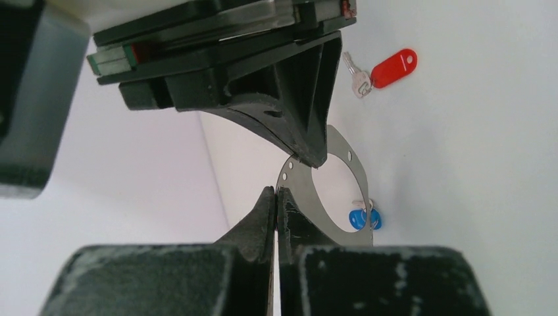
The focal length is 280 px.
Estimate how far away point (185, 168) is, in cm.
72.7
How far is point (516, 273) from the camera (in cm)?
19.4
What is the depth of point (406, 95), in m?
0.245
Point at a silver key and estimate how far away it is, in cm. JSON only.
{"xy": [361, 78], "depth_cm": 28.3}
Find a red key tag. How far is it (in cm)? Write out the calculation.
Position in the image: (398, 66)
Edges: (372, 81), (416, 55)
Span in the image = √((416 - 372)² + (81 - 55)²) = 51 px
Real span ≈ 4.4 cm
Depth = focal length × real span / span in the image = 280 × 4.4 / 51 = 24.2 cm
